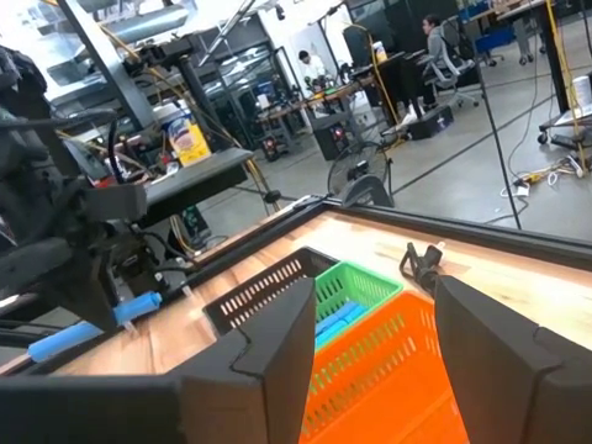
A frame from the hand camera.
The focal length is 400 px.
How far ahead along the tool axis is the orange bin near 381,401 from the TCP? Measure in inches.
It's 5.9 inches.

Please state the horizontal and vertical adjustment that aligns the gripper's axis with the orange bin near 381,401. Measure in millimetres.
It's 22 millimetres right and 186 millimetres down.

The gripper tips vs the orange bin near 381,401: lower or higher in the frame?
In the frame, the gripper tips appear higher than the orange bin near 381,401.

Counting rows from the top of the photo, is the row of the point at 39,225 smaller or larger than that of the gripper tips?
The row number is smaller for the point at 39,225.

